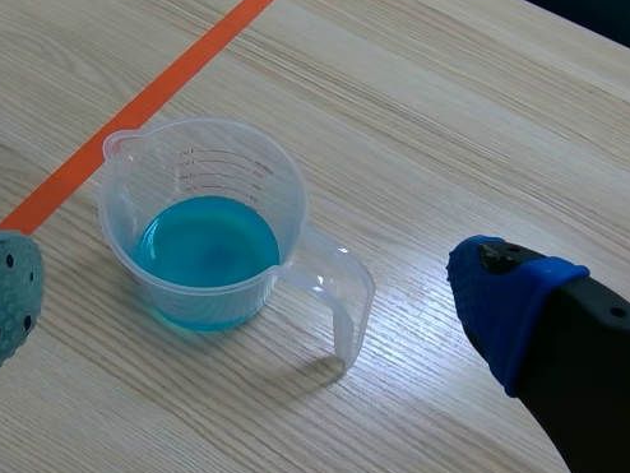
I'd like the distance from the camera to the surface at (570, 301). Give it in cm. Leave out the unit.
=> 7.9
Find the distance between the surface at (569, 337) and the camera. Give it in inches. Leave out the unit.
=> 3.2
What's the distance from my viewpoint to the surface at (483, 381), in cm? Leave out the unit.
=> 29.5
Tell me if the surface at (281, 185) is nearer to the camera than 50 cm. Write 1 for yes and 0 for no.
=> 1
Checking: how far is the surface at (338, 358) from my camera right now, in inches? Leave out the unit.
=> 11.3
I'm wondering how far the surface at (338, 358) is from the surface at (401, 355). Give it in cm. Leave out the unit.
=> 3.8
